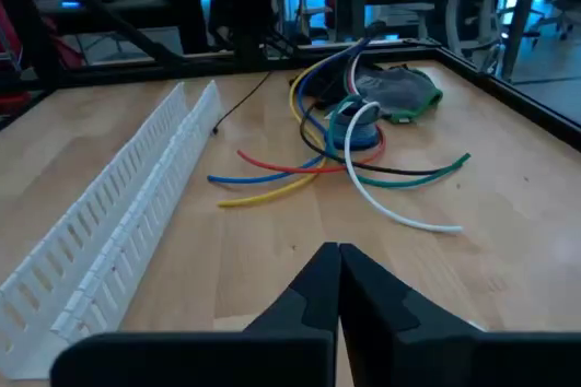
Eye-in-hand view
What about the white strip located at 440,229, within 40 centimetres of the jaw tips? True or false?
true
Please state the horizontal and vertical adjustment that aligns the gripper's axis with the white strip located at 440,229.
10.1 centimetres to the right, 7.3 centimetres down
